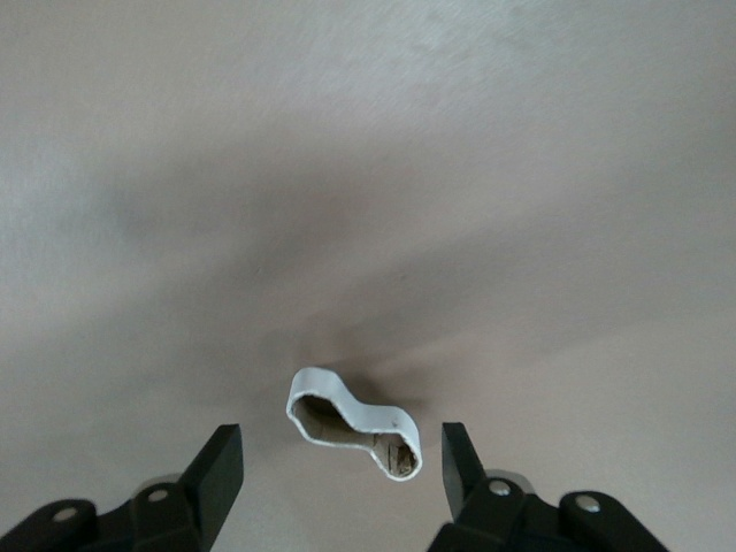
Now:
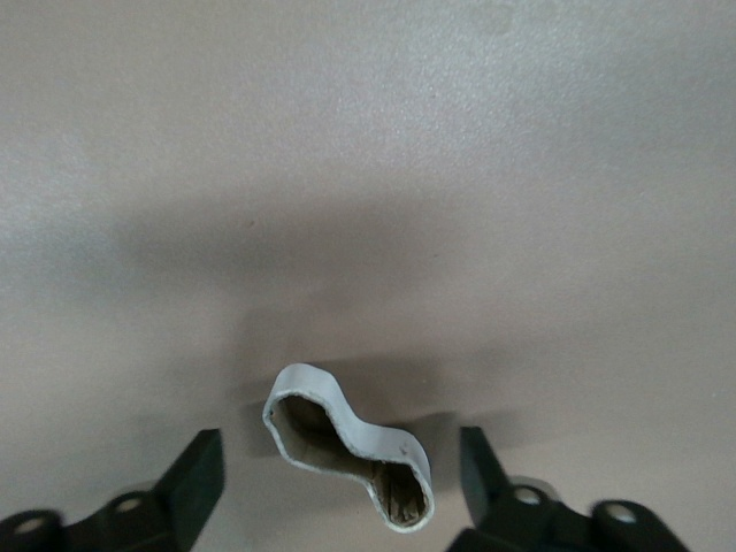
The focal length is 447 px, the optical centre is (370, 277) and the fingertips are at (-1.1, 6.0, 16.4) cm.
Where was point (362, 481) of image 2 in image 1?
[366, 448]
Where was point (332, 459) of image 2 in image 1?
[343, 434]
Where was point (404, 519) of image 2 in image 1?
[401, 471]
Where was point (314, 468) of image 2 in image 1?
[329, 443]
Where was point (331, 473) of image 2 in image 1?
[342, 445]
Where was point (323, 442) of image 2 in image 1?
[335, 422]
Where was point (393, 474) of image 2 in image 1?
[390, 440]
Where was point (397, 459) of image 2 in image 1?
[390, 430]
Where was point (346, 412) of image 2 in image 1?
[349, 399]
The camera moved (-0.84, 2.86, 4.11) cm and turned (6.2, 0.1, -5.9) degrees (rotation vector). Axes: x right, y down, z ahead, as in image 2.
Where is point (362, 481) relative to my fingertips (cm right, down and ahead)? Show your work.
Match in image 1: (366, 448)
Lens distortion: small
Corrected for the turn = (366, 448) rotated by (-6.2, -0.1, 5.9) degrees = (344, 505)
Disparity in y = 505 − 481 = 24 px
Pixels from centre = 505 − 277 = 228 px
Depth = (focal length × move down − pixels from centre × move ahead) ÷ disparity = (447 × 2.86 − 228 × 4.11) ÷ 24 = (1278.42 − 937.08) ÷ 24 = 341.34 ÷ 24 = 14.2 cm
Right of the camera = (x − centre x) × depth ÷ focal length = (362 − 370) × 14.2 ÷ 447 = -0.3 cm
Down from the camera = (y − centre y) × depth ÷ focal length = (481 − 277) × 14.2 ÷ 447 = 6.5 cm
Offset = (right, down, depth) − fingertips = (-0.3, 6.5, 14.2) − (-1.1, 6.0, 16.4) = (0.8, 0.5, -2.2) cm
Between the fingers? yes
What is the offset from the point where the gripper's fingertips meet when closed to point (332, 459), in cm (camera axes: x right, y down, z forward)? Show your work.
Match in image 1: (343, 434)
Lens distortion: small
Corrected for the turn = (343, 434) rotated by (-6.2, -0.1, 5.9) degrees = (322, 487)
Disparity in y = 487 − 459 = 28 px
Pixels from centre = 487 − 277 = 210 px
Depth = (focal length × move down − pixels from centre × move ahead) ÷ disparity = (447 × 2.86 − 210 × 4.11) ÷ 28 = (1278.42 − 863.1) ÷ 28 = 415.32 ÷ 28 = 14.8 cm
Right of the camera = (x − centre x) × depth ÷ focal length = (332 − 370) × 14.8 ÷ 447 = -1.3 cm
Down from the camera = (y − centre y) × depth ÷ focal length = (459 − 277) × 14.8 ÷ 447 = 6.0 cm
Offset = (right, down, depth) − fingertips = (-1.3, 6.0, 14.8) − (-1.1, 6.0, 16.4) = (-0.2, 0.0, -1.6) cm
Between the fingers? yes
